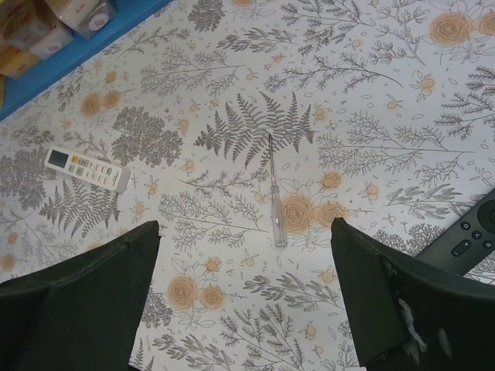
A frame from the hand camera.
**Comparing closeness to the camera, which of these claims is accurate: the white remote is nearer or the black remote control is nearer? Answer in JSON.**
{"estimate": "the black remote control is nearer"}

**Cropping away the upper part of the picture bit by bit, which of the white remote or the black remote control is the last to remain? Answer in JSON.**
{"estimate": "the black remote control"}

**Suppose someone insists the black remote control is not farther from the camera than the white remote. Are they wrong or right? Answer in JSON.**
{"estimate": "right"}

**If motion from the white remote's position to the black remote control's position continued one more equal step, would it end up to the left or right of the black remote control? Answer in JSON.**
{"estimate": "right"}

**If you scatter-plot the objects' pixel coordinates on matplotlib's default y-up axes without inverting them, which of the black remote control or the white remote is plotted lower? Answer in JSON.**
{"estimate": "the white remote"}

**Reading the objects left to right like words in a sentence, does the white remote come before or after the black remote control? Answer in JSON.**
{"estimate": "before"}

